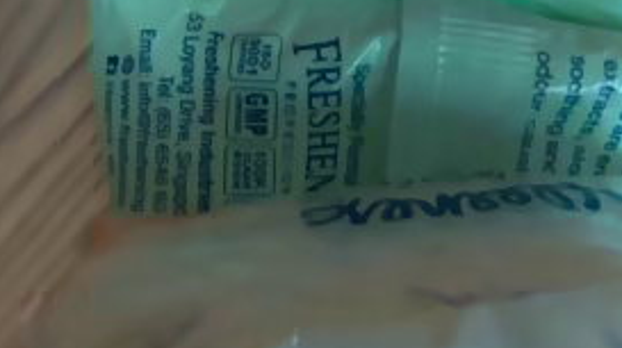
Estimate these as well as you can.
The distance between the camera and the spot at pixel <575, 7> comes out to 18.6 cm.
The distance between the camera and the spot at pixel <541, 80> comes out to 17.8 cm.
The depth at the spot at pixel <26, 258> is 21.9 cm.
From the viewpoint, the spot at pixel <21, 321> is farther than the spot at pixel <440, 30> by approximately 3.4 cm.
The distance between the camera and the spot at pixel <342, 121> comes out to 19.7 cm.
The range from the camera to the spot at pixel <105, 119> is 20.4 cm.
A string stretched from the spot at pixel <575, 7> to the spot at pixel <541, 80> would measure 2.5 cm.
